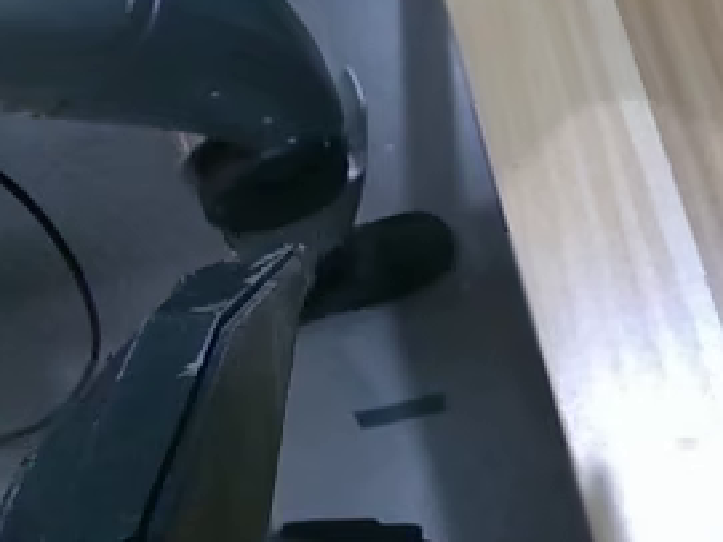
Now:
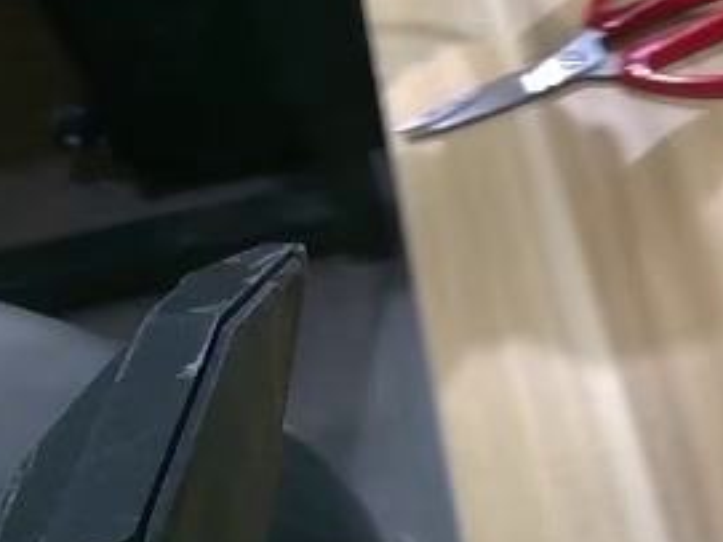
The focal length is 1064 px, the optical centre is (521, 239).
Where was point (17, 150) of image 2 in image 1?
out of view
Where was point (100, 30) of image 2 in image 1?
out of view
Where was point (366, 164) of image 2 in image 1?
out of view
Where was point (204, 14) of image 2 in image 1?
out of view
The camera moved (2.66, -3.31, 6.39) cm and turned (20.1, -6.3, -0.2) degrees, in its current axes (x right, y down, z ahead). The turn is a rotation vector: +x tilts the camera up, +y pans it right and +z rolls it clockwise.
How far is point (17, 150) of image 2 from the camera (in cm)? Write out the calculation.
Same point in image 1: out of view, so can't triangulate
Depth ~ 122.2 cm
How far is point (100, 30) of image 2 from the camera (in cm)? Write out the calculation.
Same point in image 1: out of view, so can't triangulate
Depth ~ 94.5 cm
